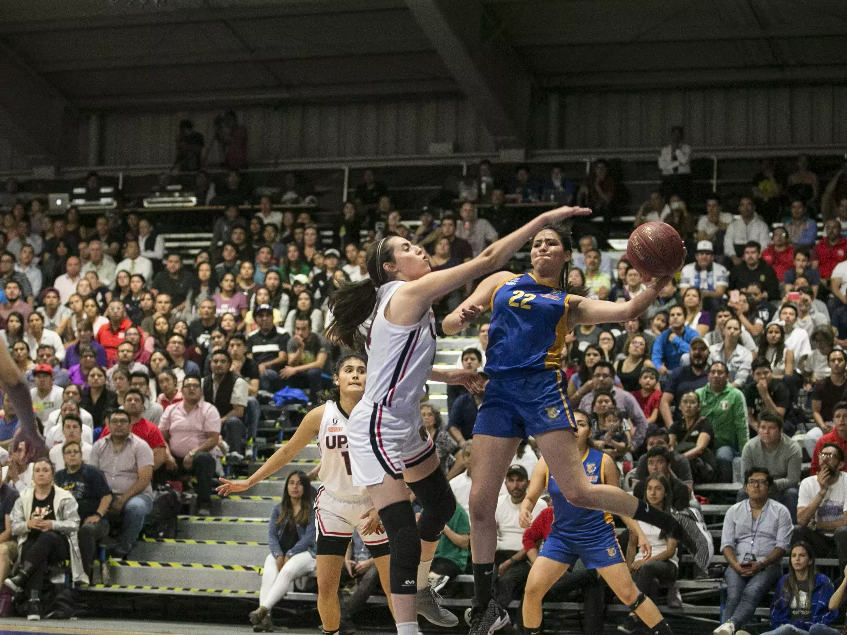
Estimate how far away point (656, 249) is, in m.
6.012
